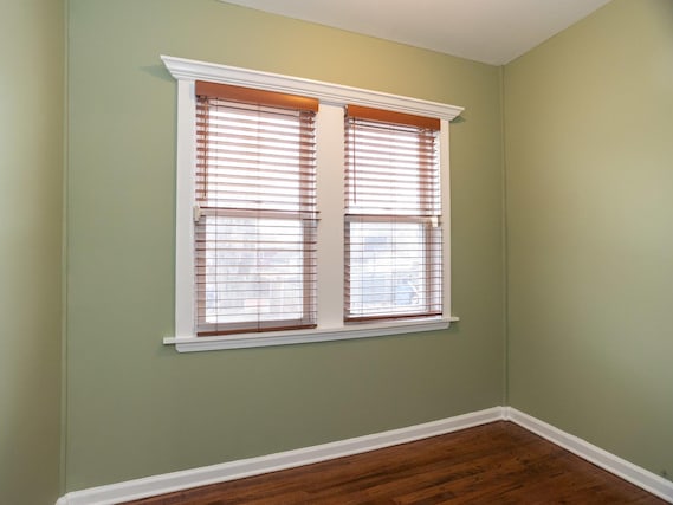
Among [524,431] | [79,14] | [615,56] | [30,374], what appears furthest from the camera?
[524,431]

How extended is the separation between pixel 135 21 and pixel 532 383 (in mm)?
3347

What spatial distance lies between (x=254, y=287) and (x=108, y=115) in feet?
3.84

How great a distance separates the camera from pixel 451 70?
2595mm

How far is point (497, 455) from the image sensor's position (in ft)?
7.31

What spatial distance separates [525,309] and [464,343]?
1.68ft

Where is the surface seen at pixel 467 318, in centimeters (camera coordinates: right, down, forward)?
(96, 49, 262)

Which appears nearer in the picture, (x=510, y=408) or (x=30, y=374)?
(x=30, y=374)

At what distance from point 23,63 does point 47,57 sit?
0.26 m

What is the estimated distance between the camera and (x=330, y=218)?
2.18 meters

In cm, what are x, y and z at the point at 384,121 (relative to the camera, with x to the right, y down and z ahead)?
(31, -86, 231)

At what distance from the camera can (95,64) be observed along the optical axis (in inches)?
67.8

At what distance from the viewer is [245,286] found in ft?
6.52

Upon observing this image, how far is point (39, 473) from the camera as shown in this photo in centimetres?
144

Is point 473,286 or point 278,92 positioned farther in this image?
point 473,286

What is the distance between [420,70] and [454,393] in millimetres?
2301

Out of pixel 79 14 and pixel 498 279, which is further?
pixel 498 279

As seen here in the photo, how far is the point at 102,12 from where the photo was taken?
1734mm

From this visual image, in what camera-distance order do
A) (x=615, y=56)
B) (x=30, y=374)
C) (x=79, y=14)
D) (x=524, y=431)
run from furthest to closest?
(x=524, y=431) > (x=615, y=56) > (x=79, y=14) > (x=30, y=374)

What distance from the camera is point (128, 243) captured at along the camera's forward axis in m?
1.78

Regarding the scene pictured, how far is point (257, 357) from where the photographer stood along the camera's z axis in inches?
79.4

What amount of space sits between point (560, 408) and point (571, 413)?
0.26 feet

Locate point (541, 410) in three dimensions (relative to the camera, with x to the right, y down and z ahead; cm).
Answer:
(142, 110, 251)
